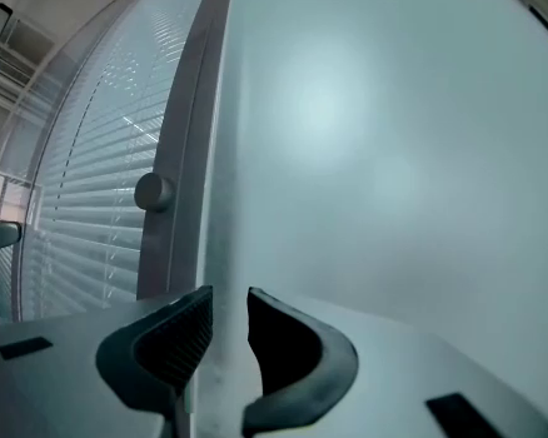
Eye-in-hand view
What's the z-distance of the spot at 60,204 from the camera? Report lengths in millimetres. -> 185 millimeters.
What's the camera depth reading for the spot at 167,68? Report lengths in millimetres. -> 188 millimeters.
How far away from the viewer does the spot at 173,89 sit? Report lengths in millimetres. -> 144 millimeters.
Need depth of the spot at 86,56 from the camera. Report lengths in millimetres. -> 237 millimeters.
